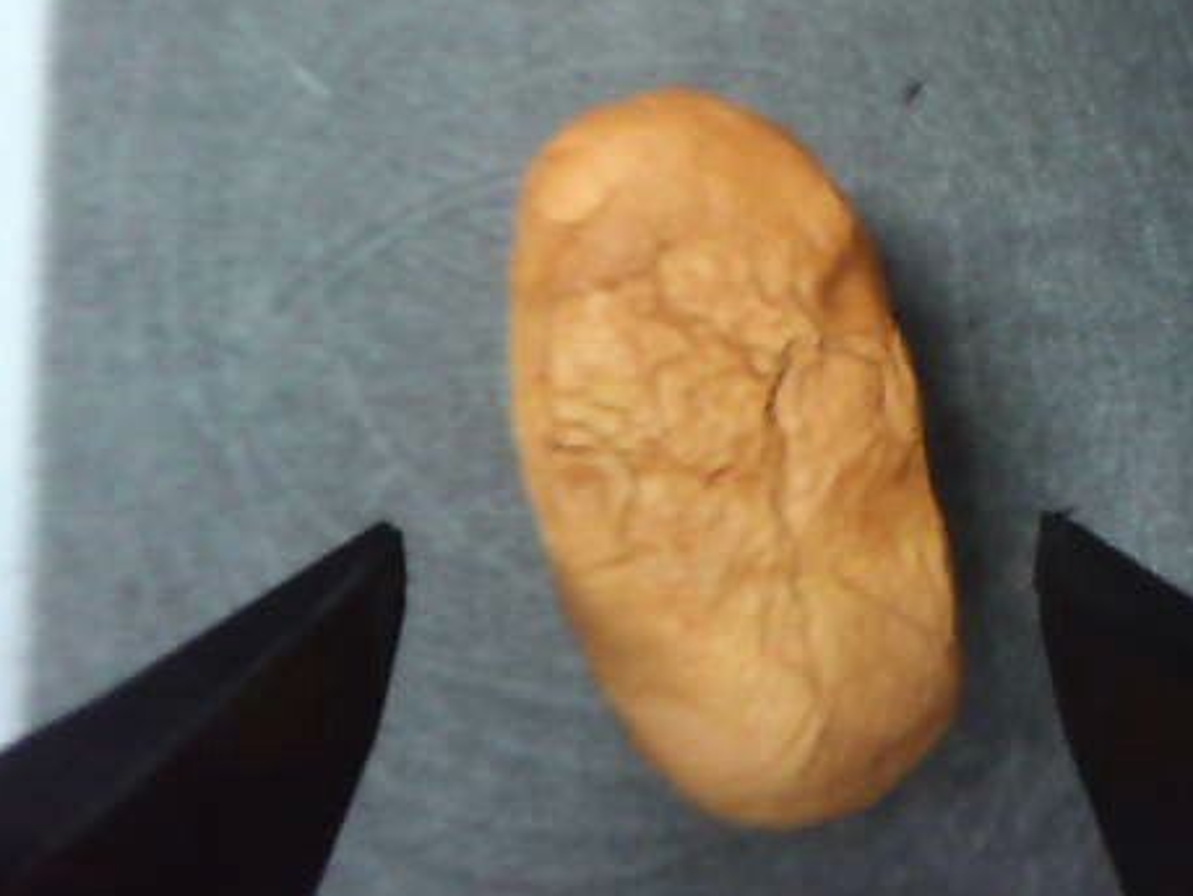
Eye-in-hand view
Input: Is the width of the potato above 2.9 cm? (Y/N)
Output: Y
Input: The potato — depth, in cm? A rough figure will do. Reply in plain English.
Output: 14 cm or so.
Input: Estimate the physical length of the potato from the picture. I need it in cm. A rough figure will do. Reply in plain English.
Output: 9 cm, roughly.
